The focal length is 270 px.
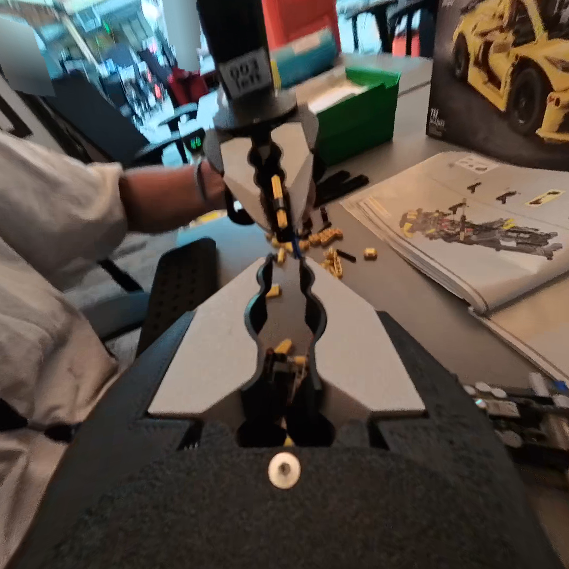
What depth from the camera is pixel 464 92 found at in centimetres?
38.2

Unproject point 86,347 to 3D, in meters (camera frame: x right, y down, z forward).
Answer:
(-0.237, 0.076, 0.324)

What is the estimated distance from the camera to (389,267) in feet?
1.011

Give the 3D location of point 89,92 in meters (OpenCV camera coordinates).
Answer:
(-0.860, -0.850, 1.209)

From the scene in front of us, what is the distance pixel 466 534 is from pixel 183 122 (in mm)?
1750

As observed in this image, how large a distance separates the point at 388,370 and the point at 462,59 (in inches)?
19.46

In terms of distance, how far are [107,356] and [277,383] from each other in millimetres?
245

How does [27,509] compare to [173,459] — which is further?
[27,509]

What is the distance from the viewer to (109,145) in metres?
1.132

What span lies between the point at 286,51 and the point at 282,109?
1064 mm

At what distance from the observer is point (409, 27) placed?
7.226ft

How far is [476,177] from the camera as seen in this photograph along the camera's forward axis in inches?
14.20

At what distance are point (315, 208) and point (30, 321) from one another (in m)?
0.383

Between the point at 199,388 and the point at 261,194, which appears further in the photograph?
the point at 261,194

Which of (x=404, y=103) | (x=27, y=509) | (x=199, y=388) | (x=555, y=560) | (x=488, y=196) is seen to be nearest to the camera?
(x=555, y=560)

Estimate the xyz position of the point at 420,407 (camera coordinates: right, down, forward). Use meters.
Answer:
(0.033, 0.030, 0.063)

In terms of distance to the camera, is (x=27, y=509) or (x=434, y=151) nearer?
(x=27, y=509)

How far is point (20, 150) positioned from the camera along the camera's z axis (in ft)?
0.993

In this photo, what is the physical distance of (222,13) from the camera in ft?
0.593

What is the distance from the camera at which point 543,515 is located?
0.484 ft

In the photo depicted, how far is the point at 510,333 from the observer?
0.706ft

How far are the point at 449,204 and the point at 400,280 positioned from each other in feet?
0.461

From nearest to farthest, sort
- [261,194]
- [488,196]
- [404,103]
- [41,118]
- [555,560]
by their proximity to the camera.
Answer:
[555,560], [261,194], [488,196], [41,118], [404,103]
